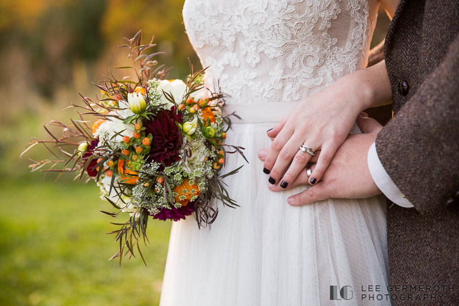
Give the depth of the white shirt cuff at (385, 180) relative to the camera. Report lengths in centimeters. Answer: 51.9
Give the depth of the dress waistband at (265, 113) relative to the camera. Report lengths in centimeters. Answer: 66.3
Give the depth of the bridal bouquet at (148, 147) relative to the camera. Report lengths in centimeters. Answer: 60.4
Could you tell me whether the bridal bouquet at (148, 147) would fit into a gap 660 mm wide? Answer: Yes
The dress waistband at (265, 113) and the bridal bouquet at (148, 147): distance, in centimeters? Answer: 19.2
